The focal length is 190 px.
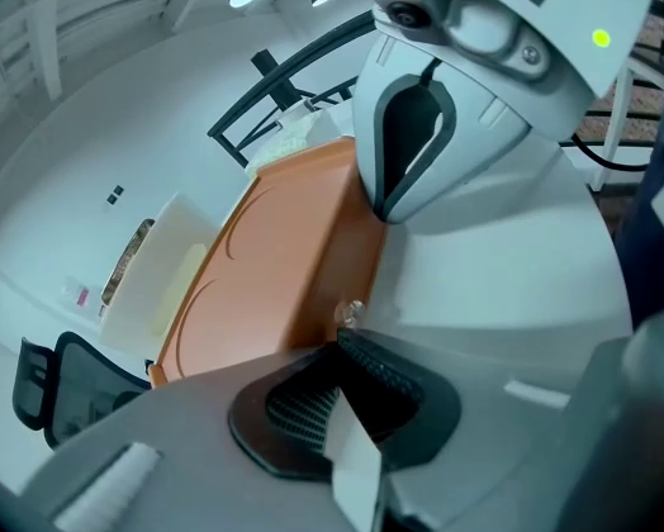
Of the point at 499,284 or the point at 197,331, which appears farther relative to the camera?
the point at 197,331

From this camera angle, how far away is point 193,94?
60.30 inches

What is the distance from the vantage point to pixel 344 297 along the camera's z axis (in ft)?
0.438

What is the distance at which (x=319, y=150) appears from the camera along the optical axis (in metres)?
0.153

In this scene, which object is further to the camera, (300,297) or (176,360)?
(176,360)

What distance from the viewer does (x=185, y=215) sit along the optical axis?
0.190 m

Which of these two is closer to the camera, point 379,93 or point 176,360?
point 379,93

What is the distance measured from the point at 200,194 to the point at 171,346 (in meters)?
2.557

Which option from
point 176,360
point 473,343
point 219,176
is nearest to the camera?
point 473,343

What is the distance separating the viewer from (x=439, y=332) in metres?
0.112

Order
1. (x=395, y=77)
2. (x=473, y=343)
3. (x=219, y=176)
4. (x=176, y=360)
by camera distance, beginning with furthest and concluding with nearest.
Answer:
(x=219, y=176) → (x=176, y=360) → (x=473, y=343) → (x=395, y=77)

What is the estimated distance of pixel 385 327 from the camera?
0.130 meters

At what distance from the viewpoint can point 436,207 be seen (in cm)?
15.3

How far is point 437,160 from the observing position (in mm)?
78

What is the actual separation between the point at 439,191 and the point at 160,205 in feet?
8.603

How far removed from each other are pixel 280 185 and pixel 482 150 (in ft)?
0.530

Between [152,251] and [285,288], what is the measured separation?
0.584ft

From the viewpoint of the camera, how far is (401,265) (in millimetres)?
147

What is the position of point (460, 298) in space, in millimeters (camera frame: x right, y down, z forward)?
(85, 23, 115)

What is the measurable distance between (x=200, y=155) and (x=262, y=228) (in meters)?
2.698

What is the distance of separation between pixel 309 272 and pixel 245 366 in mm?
64

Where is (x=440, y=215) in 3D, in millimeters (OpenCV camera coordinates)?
(93, -41, 148)

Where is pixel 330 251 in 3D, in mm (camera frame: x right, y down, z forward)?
(-1, -9, 124)
